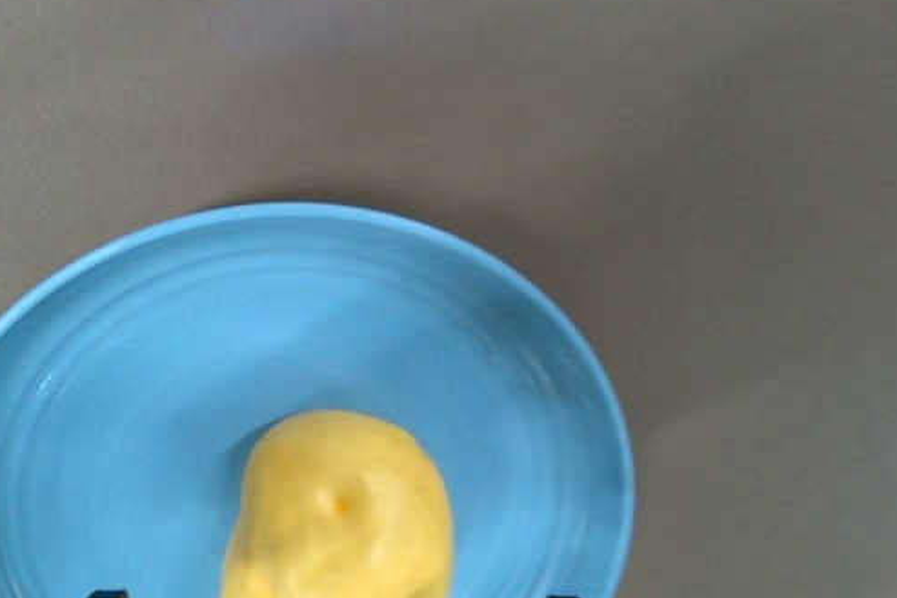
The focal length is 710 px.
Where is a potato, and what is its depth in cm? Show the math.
Location: (335, 571)
Endpoints: (227, 558), (447, 595)
Span in pixels = √((447 - 227)² + (595 - 558)²) = 223 px
True span ≈ 6.0 cm
Distance from the camera = focal length · true span / span in pixels = 710 · 6.0 / 223 = 19.1 cm
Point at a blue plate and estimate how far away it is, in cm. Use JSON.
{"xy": [79, 442], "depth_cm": 19.5}
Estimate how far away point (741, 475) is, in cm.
23.9
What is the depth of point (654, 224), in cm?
20.4
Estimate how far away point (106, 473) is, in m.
0.20
